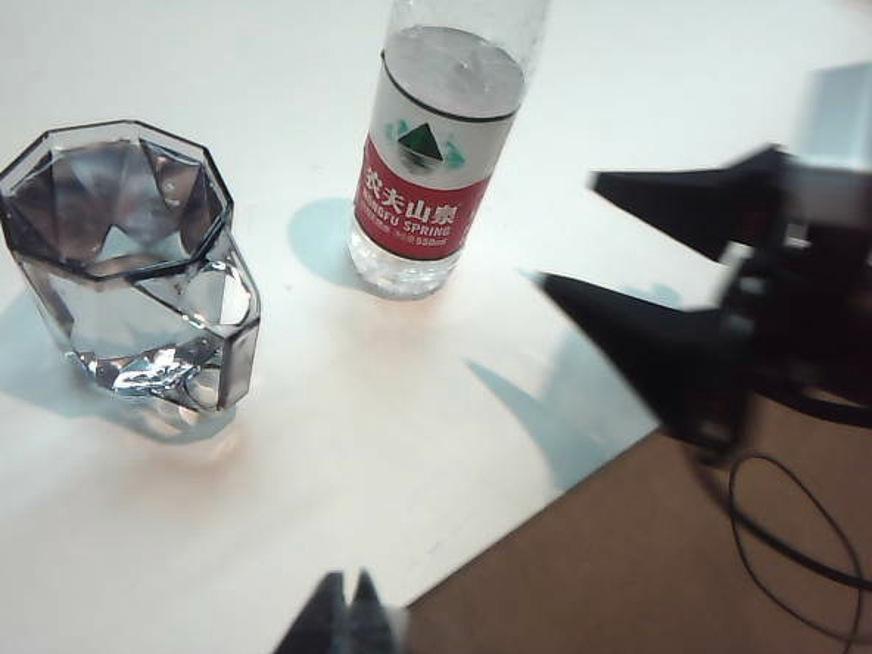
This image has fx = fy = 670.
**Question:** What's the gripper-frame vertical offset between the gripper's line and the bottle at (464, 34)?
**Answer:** In the tool frame, the up-or-down offset from the tool line to the bottle at (464, 34) is 54 mm up.

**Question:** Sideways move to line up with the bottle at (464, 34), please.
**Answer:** Relative to the jaws, the side-to-side position of the bottle at (464, 34) is 27 mm to the right.

